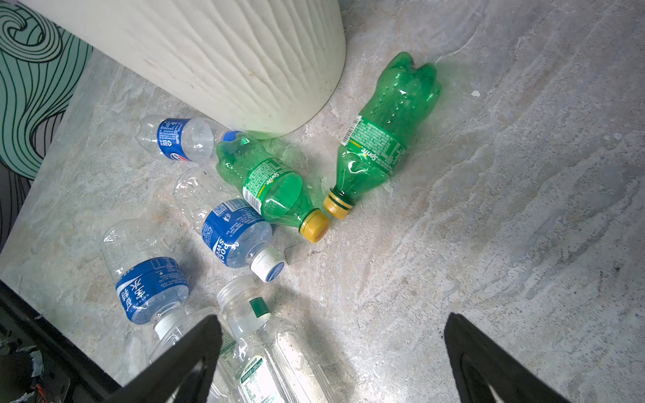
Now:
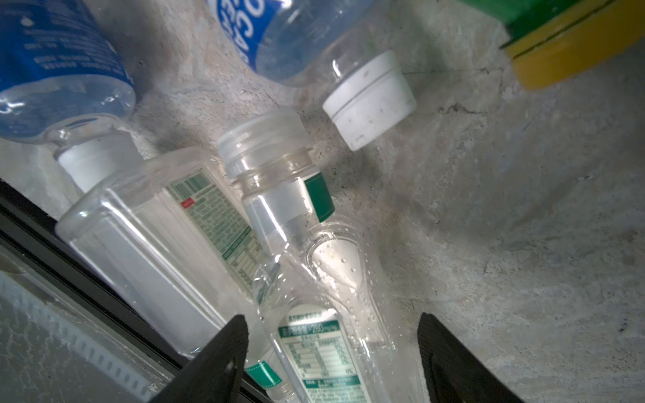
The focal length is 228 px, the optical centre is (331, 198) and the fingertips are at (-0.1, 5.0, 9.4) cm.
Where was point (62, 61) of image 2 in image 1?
[169, 283]
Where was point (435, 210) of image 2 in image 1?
[323, 300]
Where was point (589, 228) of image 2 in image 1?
[388, 283]
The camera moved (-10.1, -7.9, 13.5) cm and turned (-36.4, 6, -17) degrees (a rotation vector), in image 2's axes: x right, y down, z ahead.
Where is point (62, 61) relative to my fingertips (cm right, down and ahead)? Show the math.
Same point in image 1: (169, 283)
Lens distortion: small, but non-square pixels can throw off triangulation
Depth by eye ≈ 9.9 cm
Right of the camera ≈ -11.8 cm
Down from the camera ≈ -5.6 cm
Offset = (right, down, depth) − fingertips = (-11.8, -5.6, 9.9) − (-0.1, 5.0, 9.4) = (-11.7, -10.6, 0.5) cm
Is that point where the fingertips would close? no
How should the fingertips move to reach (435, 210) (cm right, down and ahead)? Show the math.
Same point in image 1: (323, 300)
Lens distortion: small
Without the rotation = (323, 300) rotated by (36.4, -6, 17) degrees = (293, 140)
Disparity in x = 293 − 435 = -142 px
Pixels from centre = 293 − 331 = -38 px
Depth = (focal length × move right − pixels from centre × move ahead) ÷ disparity = (228 × (-10.1) − (-38) × 13.5) ÷ (-142) = (-2302.8 − (-513)) ÷ (-142) = -1789.8 ÷ (-142) = 12.6 cm
Right of the camera = (x − centre x) × depth ÷ focal length = (435 − 331) × 12.6 ÷ 228 = 5.7 cm
Down from the camera = (y − centre y) × depth ÷ focal length = (210 − 198) × 12.6 ÷ 228 = 0.7 cm
Offset = (right, down, depth) − fingertips = (5.7, 0.7, 12.6) − (-0.1, 5.0, 9.4) = (5.8, -4.3, 3.2) cm
Is that point where the fingertips would close? no
